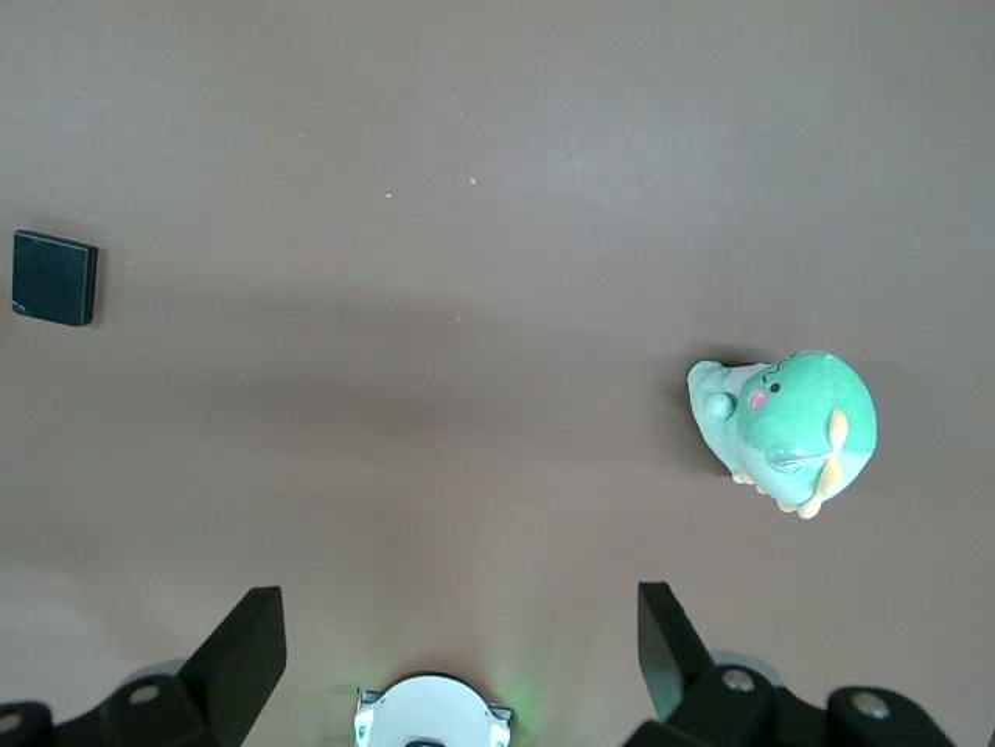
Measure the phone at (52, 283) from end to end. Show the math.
True size ≈ 8.5 cm
Opposite edges: (50, 321), (56, 237)
Size in pixels = √((56 - 50)² + (321 - 237)²) = 84 px
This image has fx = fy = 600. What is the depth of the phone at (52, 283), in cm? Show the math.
Distance = focal length · true size / size in pixels = 600 · 8.5 / 84 = 60.7 cm
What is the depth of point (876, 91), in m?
0.55
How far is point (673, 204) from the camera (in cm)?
57.7
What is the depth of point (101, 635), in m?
0.71
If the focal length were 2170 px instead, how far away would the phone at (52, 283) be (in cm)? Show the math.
Distance = focal length · true size / size in pixels = 2170 · 8.5 / 84 = 219.6 cm
